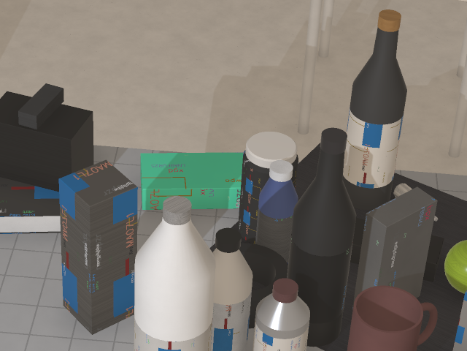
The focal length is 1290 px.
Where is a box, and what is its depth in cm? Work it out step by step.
Location: (98, 245)
Endpoints: (98, 163), (98, 331)
Apparent span = 331 − 163 = 168 px
True span ≈ 22.1 cm
Distance = focal length × true span ÷ apparent span = 1290 × 22.1 ÷ 168 = 169.7 cm
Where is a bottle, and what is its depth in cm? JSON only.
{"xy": [230, 294], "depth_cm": 151.8}
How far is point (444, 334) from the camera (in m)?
1.674
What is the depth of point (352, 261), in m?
1.777
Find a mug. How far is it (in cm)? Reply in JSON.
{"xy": [389, 316], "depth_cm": 161.7}
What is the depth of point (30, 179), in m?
1.826
